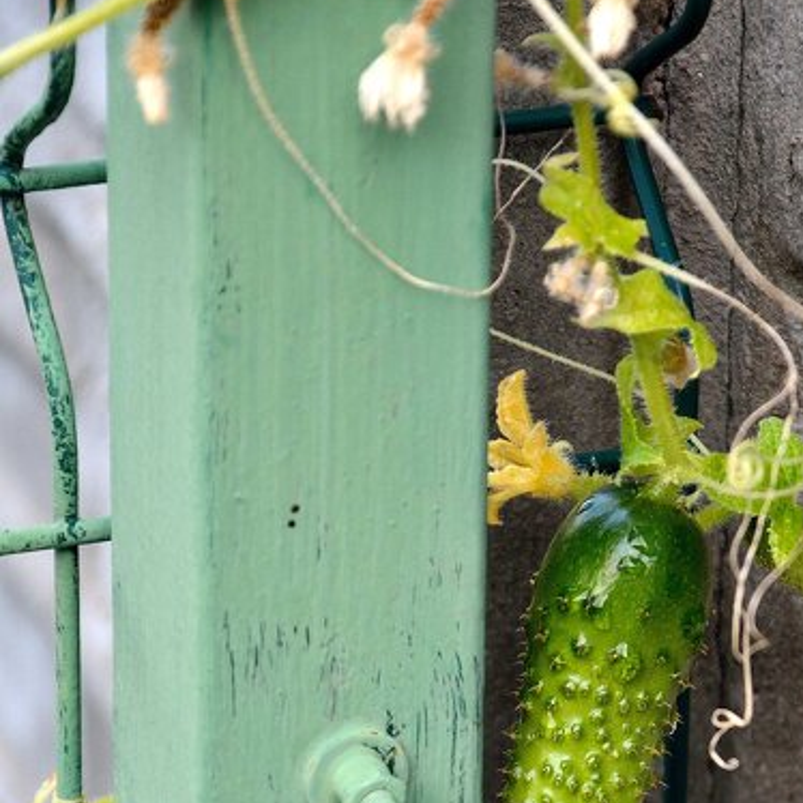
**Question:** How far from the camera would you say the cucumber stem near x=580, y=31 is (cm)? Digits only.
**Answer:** 56.8

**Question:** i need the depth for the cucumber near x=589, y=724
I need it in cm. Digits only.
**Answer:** 60.6

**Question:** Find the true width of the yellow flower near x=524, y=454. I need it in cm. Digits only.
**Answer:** 1.5

